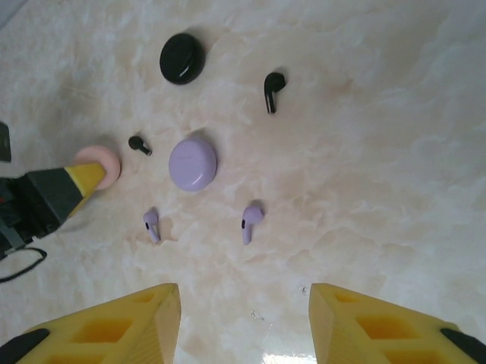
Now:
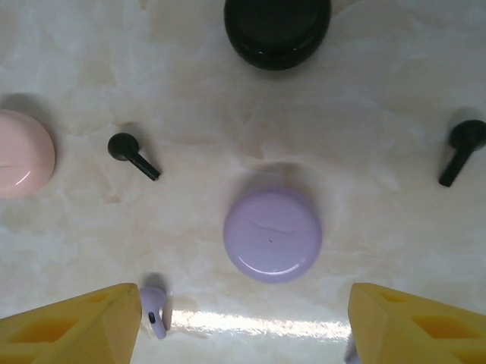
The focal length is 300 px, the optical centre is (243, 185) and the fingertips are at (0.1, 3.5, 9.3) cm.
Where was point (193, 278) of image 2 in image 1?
[168, 205]
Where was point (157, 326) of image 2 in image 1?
[151, 232]
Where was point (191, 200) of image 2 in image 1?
[164, 161]
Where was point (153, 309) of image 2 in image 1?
[147, 221]
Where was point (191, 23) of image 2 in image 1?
[158, 76]
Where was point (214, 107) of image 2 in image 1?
[169, 111]
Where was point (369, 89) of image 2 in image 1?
[230, 77]
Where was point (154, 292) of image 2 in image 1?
[150, 214]
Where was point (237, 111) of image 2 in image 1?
[178, 110]
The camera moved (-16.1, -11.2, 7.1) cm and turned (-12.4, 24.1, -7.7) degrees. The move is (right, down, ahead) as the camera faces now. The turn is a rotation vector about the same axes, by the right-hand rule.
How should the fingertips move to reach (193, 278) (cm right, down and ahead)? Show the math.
In image 1: (168, 205)
Lens distortion: small
Corrected for the turn = (168, 205) rotated by (12.4, -24.1, 7.7) degrees = (7, 113)
Parallax in x = 7 − 193 = -186 px
Pixels from centre = 7 − 243 = -236 px
Depth = (focal length × move right − pixels from centre × move ahead) / parallax = (300 × (-16.1) − (-236) × 7.1) / (-186) = (-4830 − (-1675.6)) / (-186) = -3154.4 / (-186) = 17.0 cm
Right of the camera = (x − centre x) × depth / focal length = (193 − 243) × 17.0 / 300 = -2.8 cm
Down from the camera = (y − centre y) × depth / focal length = (278 − 185) × 17.0 / 300 = 5.3 cm
Offset = (right, down, depth) − fingertips = (-2.8, 5.3, 17.0) − (0.1, 3.5, 9.3) = (-2.9, 1.8, 7.7) cm
Between the fingers? no
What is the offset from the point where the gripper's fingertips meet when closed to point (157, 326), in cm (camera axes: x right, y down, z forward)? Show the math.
In image 1: (151, 232)
Lens distortion: small
Corrected for the turn = (151, 232) rotated by (12.4, -24.1, 7.7) degrees = (-21, 143)
Parallax in y = 143 − 326 = -183 px
Pixels from centre = 143 − 185 = -42 px
Depth = (focal length × move down − pixels from centre × move ahead) / parallax = (300 × (-11.2) − (-42) × 7.1) / (-183) = (-3360 − (-298.2)) / (-183) = -3061.8 / (-183) = 16.7 cm
Right of the camera ≈ -4.8 cm
Down from the camera ≈ 8.0 cm
Offset = (right, down, depth) − fingertips = (-4.8, 8.0, 16.7) − (0.1, 3.5, 9.3) = (-4.9, 4.5, 7.4) cm
Between the fingers? no
